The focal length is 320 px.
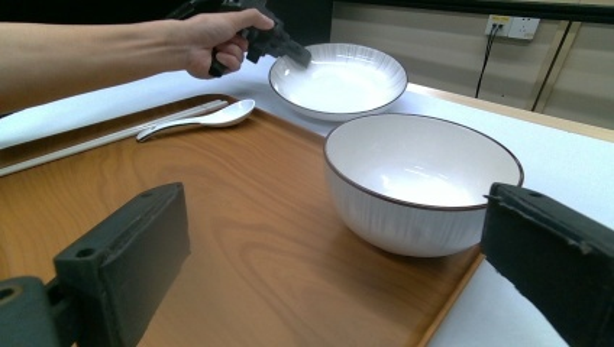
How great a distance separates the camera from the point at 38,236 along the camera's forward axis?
0.736 ft

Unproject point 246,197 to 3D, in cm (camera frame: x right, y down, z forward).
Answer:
(-4.8, 1.9, 25.8)

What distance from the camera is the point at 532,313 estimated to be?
17.8 centimetres

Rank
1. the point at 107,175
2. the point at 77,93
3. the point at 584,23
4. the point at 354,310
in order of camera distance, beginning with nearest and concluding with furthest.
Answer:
the point at 354,310 → the point at 107,175 → the point at 77,93 → the point at 584,23

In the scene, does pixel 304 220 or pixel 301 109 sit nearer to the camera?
pixel 304 220

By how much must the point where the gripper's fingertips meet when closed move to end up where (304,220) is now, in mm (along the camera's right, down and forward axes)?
(-10, 26, 123)

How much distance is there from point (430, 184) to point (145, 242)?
21.2 cm

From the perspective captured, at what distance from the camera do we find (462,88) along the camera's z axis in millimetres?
1420

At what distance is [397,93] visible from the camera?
0.386m

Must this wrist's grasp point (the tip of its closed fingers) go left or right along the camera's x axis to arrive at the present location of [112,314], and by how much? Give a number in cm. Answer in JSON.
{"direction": "left", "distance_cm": 4.6}

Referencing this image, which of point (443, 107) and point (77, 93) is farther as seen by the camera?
point (443, 107)

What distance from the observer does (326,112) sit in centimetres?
37.1

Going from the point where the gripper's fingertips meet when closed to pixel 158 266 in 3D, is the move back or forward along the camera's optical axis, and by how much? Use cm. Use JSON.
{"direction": "back", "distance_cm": 3.7}

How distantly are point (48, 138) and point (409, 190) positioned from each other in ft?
1.178

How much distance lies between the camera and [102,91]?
472mm

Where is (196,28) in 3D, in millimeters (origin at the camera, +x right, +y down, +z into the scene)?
(-128, -171, 365)

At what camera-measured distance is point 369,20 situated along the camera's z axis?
155.5 cm

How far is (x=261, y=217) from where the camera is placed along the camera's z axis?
0.237m

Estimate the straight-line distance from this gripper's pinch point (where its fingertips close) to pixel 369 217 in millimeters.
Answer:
65

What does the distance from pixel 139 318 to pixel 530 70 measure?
155.5cm

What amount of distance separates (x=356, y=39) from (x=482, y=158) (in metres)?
1.599

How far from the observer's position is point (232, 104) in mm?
380

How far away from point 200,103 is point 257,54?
0.345 ft

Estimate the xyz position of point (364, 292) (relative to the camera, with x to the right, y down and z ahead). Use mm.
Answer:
(34, 70, 184)

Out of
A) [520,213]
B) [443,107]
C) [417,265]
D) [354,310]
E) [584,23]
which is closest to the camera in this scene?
[520,213]

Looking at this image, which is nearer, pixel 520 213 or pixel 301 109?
pixel 520 213

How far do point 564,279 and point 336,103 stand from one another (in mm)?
360
